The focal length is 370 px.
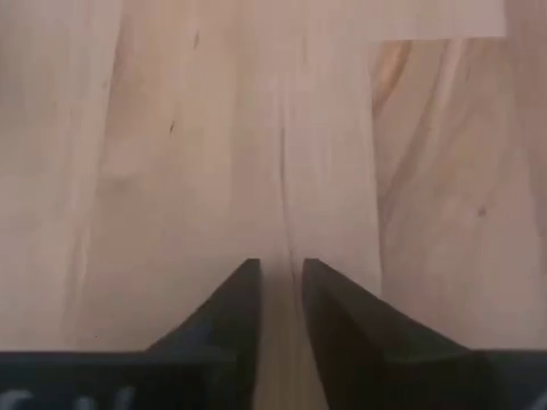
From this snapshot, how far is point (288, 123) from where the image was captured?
12.2 cm

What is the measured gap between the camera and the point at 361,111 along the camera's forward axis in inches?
4.80

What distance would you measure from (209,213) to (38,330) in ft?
0.213

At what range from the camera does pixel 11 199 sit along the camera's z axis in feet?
0.399

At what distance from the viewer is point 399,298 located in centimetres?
10.7

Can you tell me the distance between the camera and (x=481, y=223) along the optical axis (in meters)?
0.113

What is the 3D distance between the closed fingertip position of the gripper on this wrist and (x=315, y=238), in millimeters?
12

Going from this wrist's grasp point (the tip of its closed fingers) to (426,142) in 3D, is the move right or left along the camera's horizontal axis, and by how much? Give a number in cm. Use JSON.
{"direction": "right", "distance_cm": 4.4}

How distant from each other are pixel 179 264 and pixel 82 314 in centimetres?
3.4

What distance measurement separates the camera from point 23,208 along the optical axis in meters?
0.121

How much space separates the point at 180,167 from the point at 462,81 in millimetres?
97

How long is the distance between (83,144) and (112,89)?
2.2 centimetres

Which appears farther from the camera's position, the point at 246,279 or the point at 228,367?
the point at 246,279

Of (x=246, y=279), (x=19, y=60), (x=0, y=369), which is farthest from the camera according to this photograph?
(x=19, y=60)

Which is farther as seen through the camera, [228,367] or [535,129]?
[535,129]

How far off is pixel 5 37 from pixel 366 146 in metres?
0.143

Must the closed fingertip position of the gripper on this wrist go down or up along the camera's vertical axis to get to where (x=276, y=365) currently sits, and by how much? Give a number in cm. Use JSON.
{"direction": "down", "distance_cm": 2.6}

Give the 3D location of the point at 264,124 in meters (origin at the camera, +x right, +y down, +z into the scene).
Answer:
(-0.003, -0.027, 0.122)

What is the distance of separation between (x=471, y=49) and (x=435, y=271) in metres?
0.076

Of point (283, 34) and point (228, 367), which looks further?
point (283, 34)

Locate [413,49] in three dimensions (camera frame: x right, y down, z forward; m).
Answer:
(0.047, -0.053, 0.127)

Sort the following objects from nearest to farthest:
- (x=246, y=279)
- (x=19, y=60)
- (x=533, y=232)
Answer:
(x=246, y=279) < (x=533, y=232) < (x=19, y=60)

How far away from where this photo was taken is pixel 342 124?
121 millimetres

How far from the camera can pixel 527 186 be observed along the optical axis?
0.376 feet

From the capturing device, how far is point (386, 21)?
0.130 metres

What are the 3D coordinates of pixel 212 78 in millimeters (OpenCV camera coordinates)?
(-21, -44, 128)

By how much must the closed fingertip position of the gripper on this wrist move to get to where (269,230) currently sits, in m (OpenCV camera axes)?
(-0.006, -0.011, 0.004)
